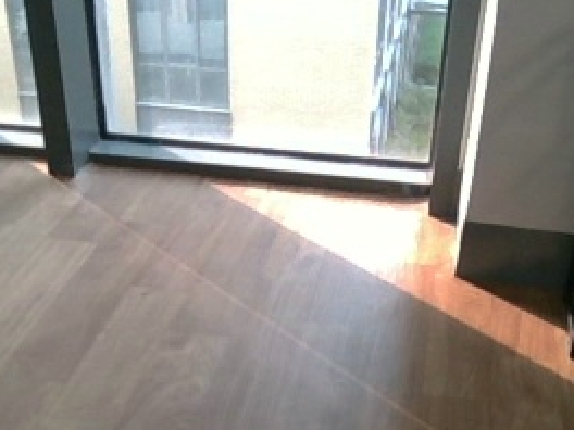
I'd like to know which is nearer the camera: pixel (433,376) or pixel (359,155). Pixel (433,376) sits closer.
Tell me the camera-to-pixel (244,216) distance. It's 1.69 meters away.
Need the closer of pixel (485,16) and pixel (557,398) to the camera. That would be pixel (557,398).
